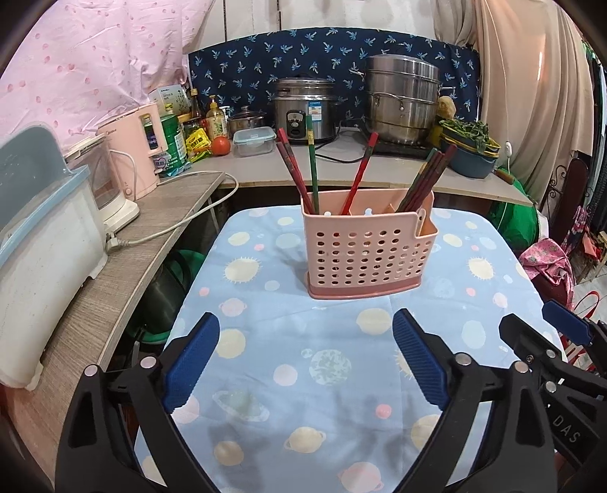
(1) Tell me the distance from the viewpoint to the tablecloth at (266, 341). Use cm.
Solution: 29.3 cm
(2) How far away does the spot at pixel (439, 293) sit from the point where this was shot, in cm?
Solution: 32.7 cm
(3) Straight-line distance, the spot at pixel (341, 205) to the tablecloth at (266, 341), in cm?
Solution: 21.1 cm
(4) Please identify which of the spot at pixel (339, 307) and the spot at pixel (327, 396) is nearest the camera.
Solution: The spot at pixel (327, 396)
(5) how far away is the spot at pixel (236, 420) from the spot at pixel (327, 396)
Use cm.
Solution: 11.2 cm
